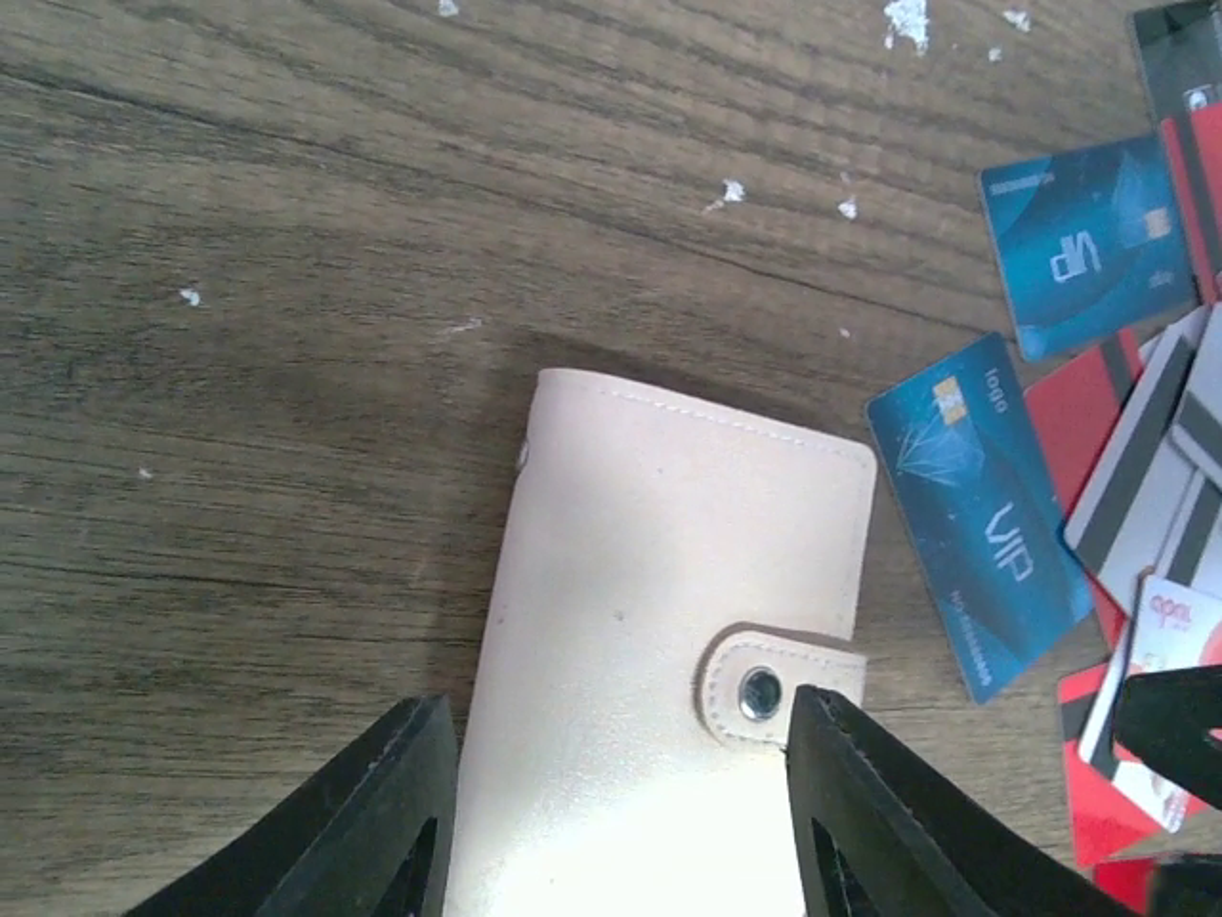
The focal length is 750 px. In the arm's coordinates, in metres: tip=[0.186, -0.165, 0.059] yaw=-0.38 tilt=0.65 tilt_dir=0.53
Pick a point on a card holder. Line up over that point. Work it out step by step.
Card holder: pixel (680, 564)
Spot straight below the gripper: (534, 682)
Error right in the image ≈ 0.027 m
Error up in the image ≈ 0.019 m
Image right, in the arm's axes = (cos(yaw), sin(yaw)) = (cos(-0.38), sin(-0.38)) = (0.929, -0.371)
Image up, in the arm's axes = (-sin(yaw), cos(yaw)) = (0.371, 0.929)
Move = error right * image right + error up * image up = 0.027 * (0.929, -0.371) + 0.019 * (0.371, 0.929) = (0.032, 0.008) m
Target = tip + move = (0.186, -0.165) + (0.032, 0.008) = (0.218, -0.157) m
Length of the move = sqrt(0.032^2 + 0.008^2) = 0.033 m
Already lined up (within 0.02 m)? 0.033 >= 0.02, so no
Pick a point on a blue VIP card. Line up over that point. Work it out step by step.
Blue VIP card: pixel (951, 428)
Spot straight below the gripper: (534, 682)
Error right in the image ≈ 0.116 m
Error up in the image ≈ 0.050 m
Image right, in the arm's axes = (cos(yaw), sin(yaw)) = (cos(-0.38), sin(-0.38)) = (0.929, -0.371)
Image up, in the arm's axes = (-sin(yaw), cos(yaw)) = (0.371, 0.929)
Move = error right * image right + error up * image up = 0.116 * (0.929, -0.371) + 0.050 * (0.371, 0.929) = (0.126, 0.003) m
Target = tip + move = (0.186, -0.165) + (0.126, 0.003) = (0.312, -0.162) m
Length of the move = sqrt(0.126^2 + 0.003^2) = 0.126 m
Already lined up (within 0.02 m)? 0.126 >= 0.02, so no
